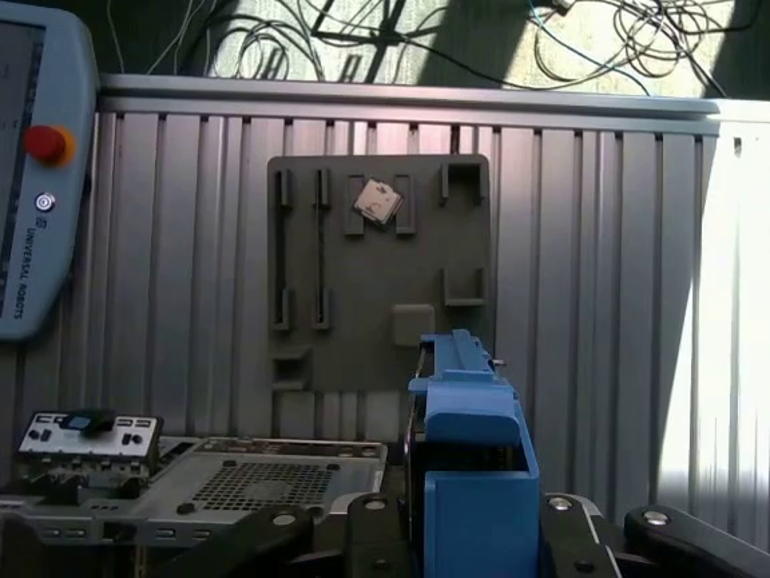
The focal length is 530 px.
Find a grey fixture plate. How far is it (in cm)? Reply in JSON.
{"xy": [376, 272], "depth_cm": 48.9}
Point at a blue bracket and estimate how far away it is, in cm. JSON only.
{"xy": [468, 450], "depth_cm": 11.5}
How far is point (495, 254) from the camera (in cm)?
50.5
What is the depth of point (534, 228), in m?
0.508
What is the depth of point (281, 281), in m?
0.480
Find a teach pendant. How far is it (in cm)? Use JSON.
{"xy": [34, 163], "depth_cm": 45.7}
